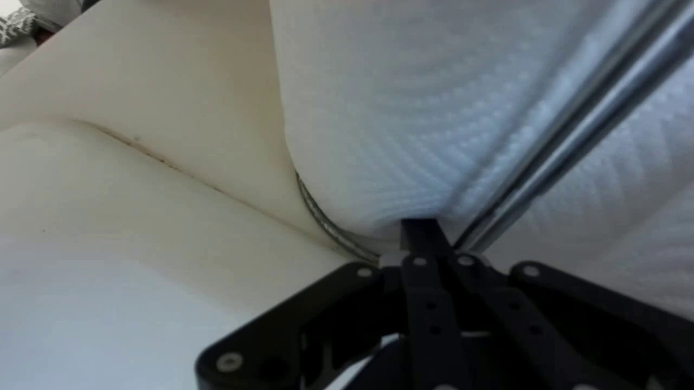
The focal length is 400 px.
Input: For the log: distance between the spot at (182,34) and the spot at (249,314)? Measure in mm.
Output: About 178 mm
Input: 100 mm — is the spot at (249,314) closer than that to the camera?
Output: No
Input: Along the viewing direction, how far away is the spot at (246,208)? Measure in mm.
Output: About 191 mm
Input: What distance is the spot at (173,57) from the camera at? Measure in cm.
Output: About 23.6 cm
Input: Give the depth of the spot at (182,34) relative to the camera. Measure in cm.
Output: About 24.5 cm
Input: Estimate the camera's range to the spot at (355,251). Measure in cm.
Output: About 18.7 cm
